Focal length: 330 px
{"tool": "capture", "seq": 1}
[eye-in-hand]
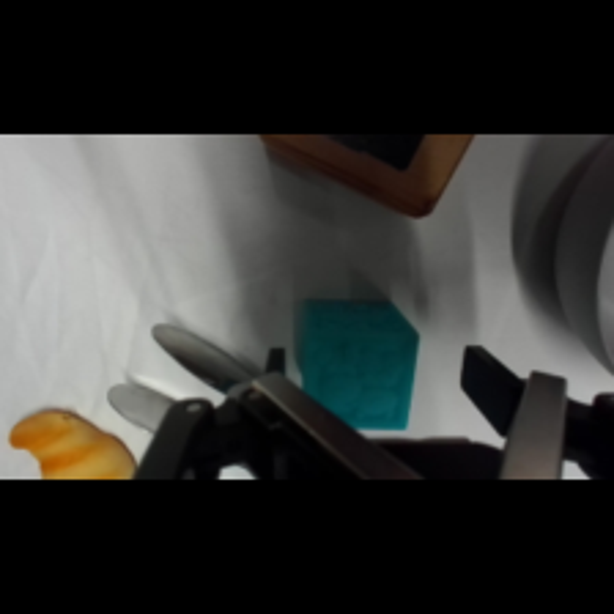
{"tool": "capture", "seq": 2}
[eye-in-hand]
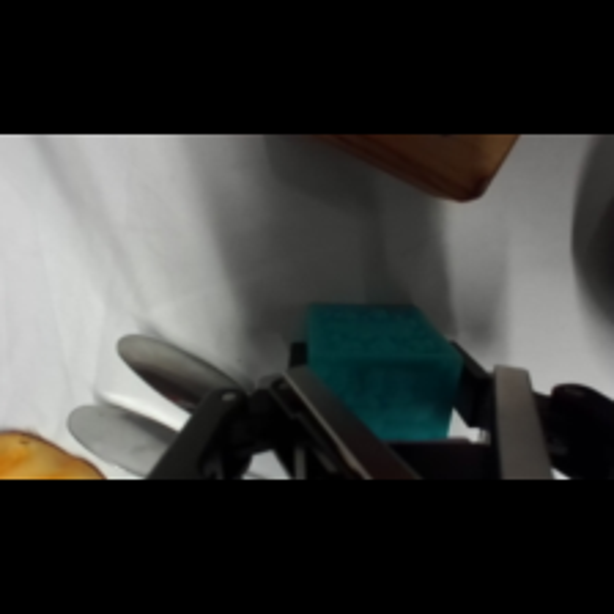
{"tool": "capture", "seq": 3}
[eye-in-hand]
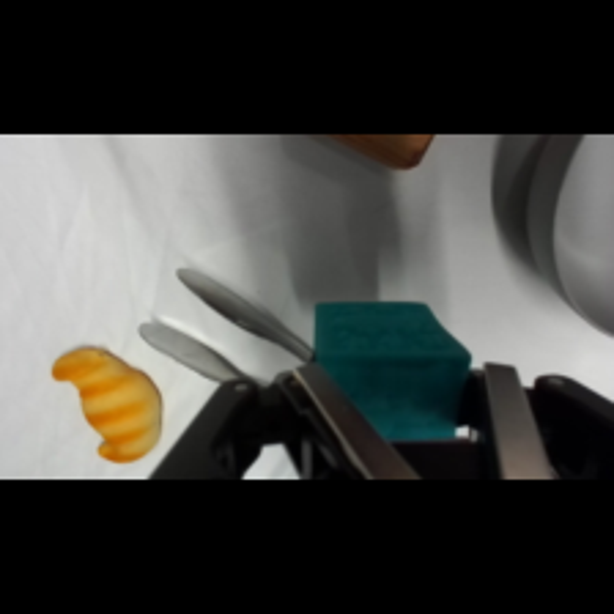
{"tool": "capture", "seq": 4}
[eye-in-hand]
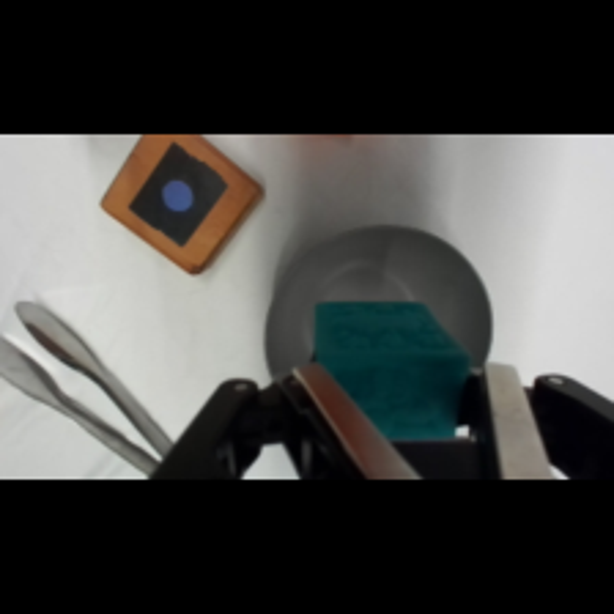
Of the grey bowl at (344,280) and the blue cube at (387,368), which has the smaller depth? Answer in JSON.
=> {"answer": "blue cube"}
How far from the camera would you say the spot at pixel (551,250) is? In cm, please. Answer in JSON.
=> {"answer_cm": 30.1}
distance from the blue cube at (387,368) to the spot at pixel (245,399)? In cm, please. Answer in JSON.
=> {"answer_cm": 5.1}
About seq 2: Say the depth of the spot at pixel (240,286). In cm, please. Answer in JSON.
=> {"answer_cm": 16.2}
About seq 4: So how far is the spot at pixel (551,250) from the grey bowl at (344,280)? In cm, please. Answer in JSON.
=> {"answer_cm": 19.1}
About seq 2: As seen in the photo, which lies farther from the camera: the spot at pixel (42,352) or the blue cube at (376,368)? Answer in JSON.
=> {"answer": "spot at pixel (42,352)"}
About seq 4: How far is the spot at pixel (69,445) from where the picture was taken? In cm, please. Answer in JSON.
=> {"answer_cm": 33.4}
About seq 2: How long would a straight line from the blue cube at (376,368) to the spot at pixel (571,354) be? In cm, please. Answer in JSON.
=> {"answer_cm": 12.8}
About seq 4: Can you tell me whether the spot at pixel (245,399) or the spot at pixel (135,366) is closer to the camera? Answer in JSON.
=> {"answer": "spot at pixel (245,399)"}
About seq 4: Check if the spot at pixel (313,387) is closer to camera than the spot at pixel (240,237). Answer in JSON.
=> {"answer": true}
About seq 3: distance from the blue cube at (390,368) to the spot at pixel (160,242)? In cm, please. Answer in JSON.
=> {"answer_cm": 18.9}
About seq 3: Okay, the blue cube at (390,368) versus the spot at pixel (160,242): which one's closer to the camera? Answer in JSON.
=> {"answer": "blue cube at (390,368)"}
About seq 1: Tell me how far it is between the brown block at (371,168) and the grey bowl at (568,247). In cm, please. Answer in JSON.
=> {"answer_cm": 10.5}
